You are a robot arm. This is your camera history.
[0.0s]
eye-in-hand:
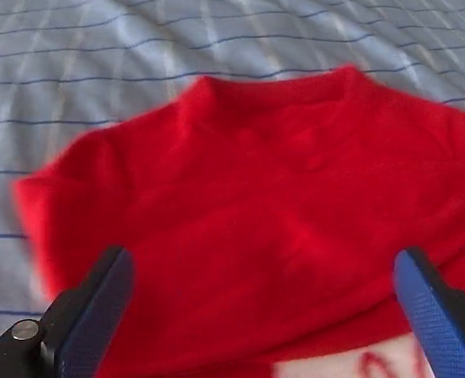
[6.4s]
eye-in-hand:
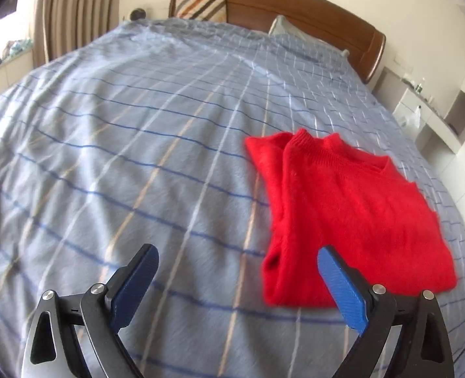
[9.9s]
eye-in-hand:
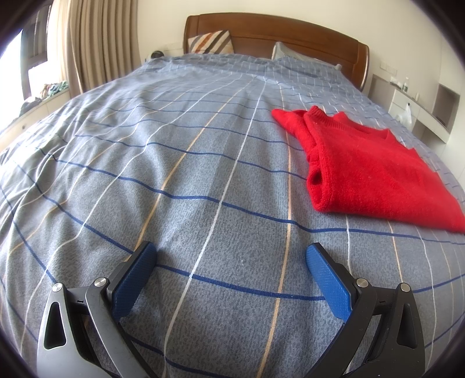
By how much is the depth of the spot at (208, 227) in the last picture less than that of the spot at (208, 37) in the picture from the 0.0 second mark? 26.5cm
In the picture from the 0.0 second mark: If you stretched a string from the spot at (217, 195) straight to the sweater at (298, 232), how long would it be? approximately 5.9cm
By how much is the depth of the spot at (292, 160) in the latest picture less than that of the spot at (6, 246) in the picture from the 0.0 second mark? 5.7cm
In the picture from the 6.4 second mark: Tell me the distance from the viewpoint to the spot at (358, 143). approximately 33.8cm
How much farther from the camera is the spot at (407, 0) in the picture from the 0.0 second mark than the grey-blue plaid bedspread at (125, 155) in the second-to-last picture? 29.3cm
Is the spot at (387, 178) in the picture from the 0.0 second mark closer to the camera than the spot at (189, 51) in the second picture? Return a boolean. true
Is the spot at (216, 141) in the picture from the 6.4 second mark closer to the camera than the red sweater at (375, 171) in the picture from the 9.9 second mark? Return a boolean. false
